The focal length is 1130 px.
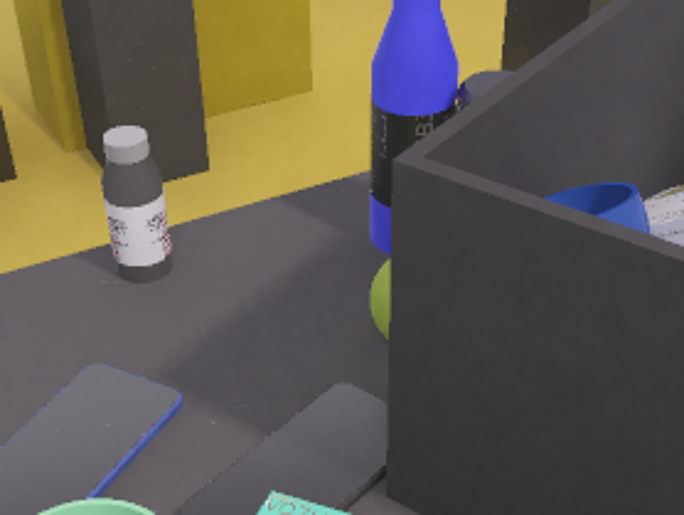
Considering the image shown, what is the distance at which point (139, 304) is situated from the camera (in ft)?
2.642

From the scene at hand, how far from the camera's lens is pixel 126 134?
2.577 feet

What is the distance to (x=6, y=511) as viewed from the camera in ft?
2.064

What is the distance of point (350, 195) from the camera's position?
36.33 inches

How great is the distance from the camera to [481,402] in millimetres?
562

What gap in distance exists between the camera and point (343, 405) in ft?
2.300

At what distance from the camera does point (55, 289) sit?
82.2cm

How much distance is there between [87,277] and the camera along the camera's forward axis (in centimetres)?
83.4
